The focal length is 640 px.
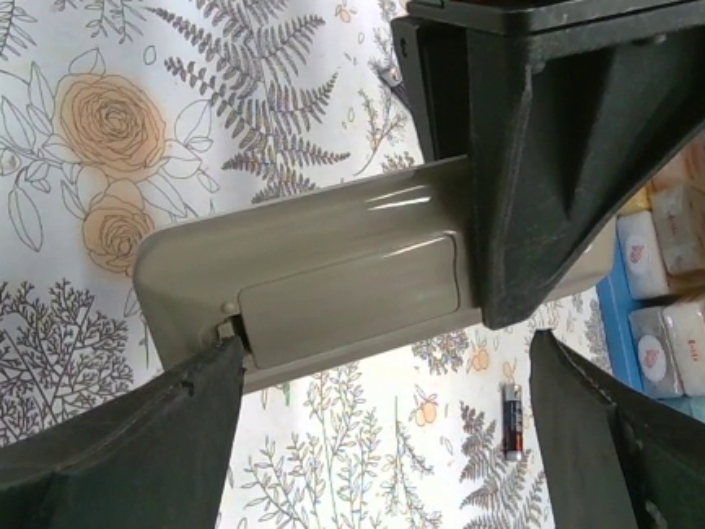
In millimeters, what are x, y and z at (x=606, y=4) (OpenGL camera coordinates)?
(47, 49, -116)

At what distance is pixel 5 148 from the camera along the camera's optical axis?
0.20m

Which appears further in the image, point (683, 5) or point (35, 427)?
point (35, 427)

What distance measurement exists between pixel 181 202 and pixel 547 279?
14.2 cm

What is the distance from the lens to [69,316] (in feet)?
0.67

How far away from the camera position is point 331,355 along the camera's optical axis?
0.16m

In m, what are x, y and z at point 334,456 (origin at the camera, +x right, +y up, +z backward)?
(-0.007, -0.080, -0.266)

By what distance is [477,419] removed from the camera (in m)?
0.34

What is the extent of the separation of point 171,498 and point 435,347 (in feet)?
0.78

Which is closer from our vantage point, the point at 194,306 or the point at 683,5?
the point at 683,5

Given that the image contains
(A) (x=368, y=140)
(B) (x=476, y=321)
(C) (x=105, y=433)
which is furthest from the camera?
(A) (x=368, y=140)

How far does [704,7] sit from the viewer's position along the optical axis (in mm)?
122

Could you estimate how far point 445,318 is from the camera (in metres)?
0.17

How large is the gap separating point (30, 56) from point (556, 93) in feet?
0.56

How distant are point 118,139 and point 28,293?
0.07m

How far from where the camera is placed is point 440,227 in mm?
158

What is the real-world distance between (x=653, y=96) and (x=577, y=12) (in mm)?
41

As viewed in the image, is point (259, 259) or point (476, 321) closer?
point (259, 259)

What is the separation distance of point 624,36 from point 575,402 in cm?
7.0

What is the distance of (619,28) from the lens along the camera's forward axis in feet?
0.39

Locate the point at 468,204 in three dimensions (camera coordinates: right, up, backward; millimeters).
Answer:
(29, 15, -160)

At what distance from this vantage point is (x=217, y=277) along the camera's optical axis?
14.8cm

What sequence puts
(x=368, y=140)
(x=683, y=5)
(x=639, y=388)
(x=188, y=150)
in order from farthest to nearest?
(x=639, y=388) > (x=368, y=140) > (x=188, y=150) > (x=683, y=5)
